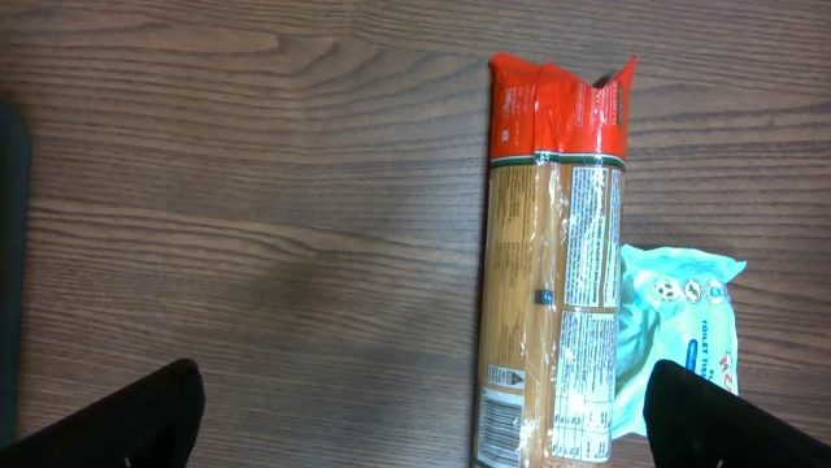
Q1. How far ahead, along the approach direction, is the teal packet at column 677, row 307 from the gripper fingers in centimeters? Spell it out.
A1. thirteen centimetres

Q2. Tell me the sideways offset of the teal packet at column 677, row 307 relative to the end effector. (in centimeters) Spell it out.
A2. right fifteen centimetres

